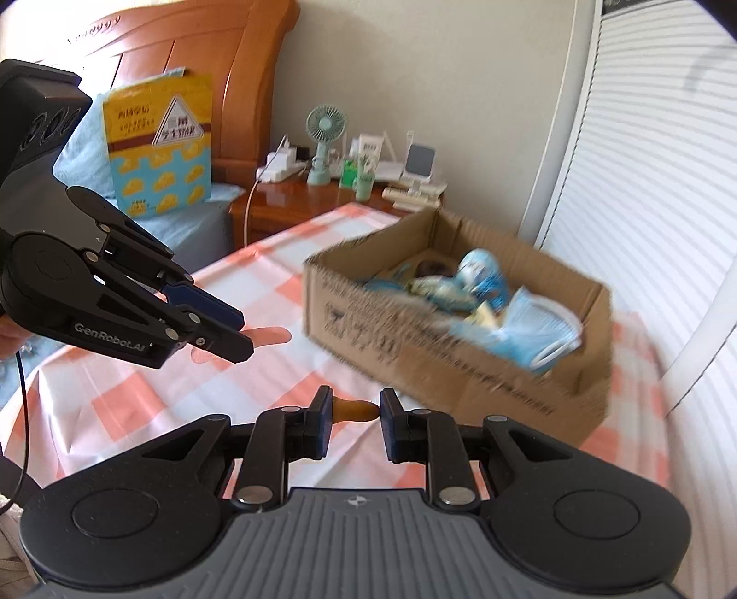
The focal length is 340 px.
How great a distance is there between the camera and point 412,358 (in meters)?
0.245

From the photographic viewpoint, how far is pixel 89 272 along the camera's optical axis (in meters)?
0.108

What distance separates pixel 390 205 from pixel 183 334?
2.282 ft

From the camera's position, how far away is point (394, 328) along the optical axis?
24.2 cm

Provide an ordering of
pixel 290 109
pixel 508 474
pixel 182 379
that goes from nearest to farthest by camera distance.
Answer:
pixel 508 474
pixel 182 379
pixel 290 109

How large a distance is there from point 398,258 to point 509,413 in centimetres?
24.2

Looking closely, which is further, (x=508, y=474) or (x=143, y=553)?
(x=508, y=474)

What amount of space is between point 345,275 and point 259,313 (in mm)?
95

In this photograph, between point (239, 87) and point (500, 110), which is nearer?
point (239, 87)

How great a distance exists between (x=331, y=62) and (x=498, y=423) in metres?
1.054

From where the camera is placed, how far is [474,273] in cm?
36.0

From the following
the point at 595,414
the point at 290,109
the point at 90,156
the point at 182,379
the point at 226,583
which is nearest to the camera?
the point at 226,583

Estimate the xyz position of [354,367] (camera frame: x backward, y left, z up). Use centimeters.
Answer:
(-29.1, 0.3, -4.3)

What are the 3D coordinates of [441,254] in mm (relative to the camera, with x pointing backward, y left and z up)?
(-457, -113, 84)

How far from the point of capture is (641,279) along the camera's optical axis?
0.439 metres

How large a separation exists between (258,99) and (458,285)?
0.748m

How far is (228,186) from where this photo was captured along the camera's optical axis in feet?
2.744

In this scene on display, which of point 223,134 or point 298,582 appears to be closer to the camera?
point 298,582

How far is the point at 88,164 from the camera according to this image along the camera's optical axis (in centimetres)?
68.4

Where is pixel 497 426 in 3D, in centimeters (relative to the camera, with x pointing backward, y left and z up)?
(-8.4, -3.7, -3.0)

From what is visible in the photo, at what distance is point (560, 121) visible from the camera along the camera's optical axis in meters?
0.747

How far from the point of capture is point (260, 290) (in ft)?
1.202

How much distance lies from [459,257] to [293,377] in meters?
0.284
